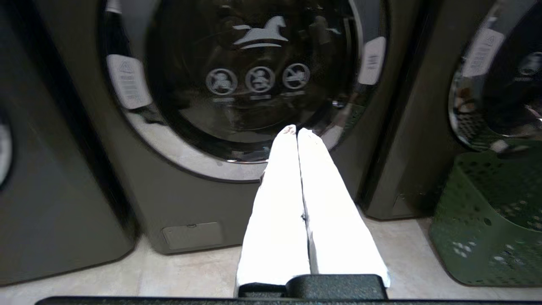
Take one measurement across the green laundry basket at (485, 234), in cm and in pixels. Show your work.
Actual size ≈ 36.1 cm
Endpoints: (485, 151), (485, 285)
Apparent size = 285 - 151 = 134 px
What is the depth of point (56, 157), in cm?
57.3
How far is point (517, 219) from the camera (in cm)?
91.2
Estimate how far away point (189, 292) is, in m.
0.771
